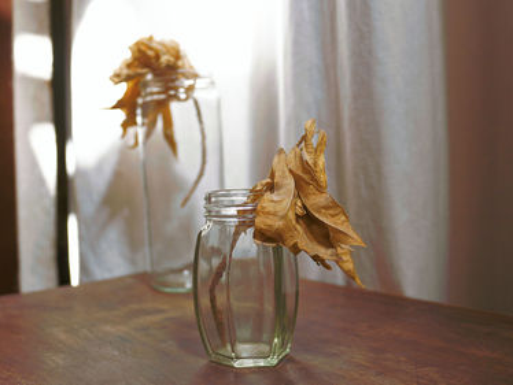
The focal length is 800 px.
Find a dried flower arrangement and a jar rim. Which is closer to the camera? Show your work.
Dried flower arrangement: pixel (157, 69), depth ≈ 92.5 cm
Jar rim: pixel (229, 204), depth ≈ 66.0 cm
Compare the depths: 66.0 < 92.5
Answer: jar rim
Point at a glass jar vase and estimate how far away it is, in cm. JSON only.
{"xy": [176, 170], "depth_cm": 93.4}
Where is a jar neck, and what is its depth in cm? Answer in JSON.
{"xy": [172, 87], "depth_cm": 92.2}
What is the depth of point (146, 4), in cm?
111.4
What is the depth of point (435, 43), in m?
0.848
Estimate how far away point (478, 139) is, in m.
0.858
